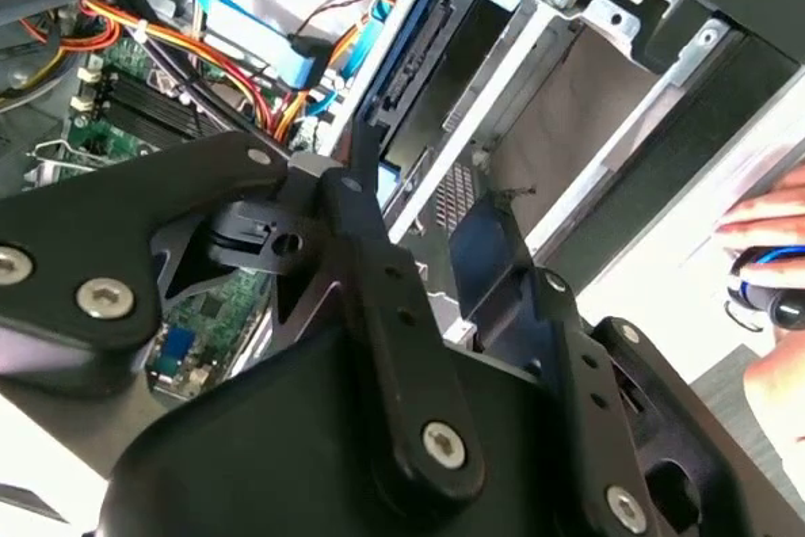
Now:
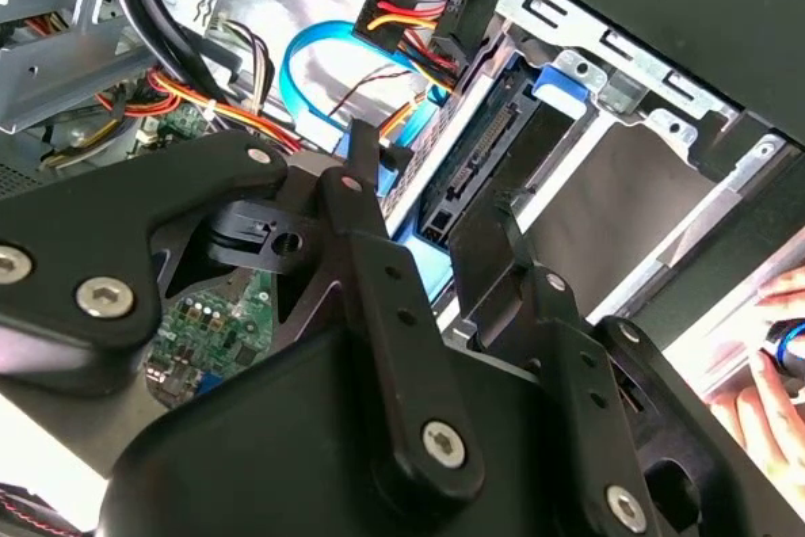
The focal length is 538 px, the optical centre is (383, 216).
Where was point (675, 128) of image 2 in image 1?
[617, 19]
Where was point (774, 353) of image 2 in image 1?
[738, 288]
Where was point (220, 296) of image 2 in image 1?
hidden
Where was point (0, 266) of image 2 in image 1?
on the gripper
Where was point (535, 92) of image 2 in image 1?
out of view
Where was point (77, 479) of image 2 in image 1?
on the gripper
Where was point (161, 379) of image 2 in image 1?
hidden
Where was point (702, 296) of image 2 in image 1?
[647, 200]
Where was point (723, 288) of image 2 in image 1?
[668, 190]
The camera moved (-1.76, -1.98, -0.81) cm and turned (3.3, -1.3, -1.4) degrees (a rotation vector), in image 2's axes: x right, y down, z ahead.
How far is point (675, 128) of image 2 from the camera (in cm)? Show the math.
In image 1: (617, 19)
Lens distortion: small
With the camera's turn undone = (617, 19) rotated by (-3.3, 1.3, 1.4) degrees = (631, 57)
Parallax in y = 57 - 128 = -71 px
Pixels from centre = 57 - 216 = -159 px
Depth = (focal length * move down - pixels from centre * move ahead) / parallax = (538 * (-1.98) - (-159) * (-0.81)) / (-71) = (-1065.24 - 128.79) / (-71) = -1194.03 / (-71) = 16.8 cm
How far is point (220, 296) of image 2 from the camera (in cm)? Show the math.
In image 1: hidden, so can't triangulate
Depth ≈ 39.9 cm
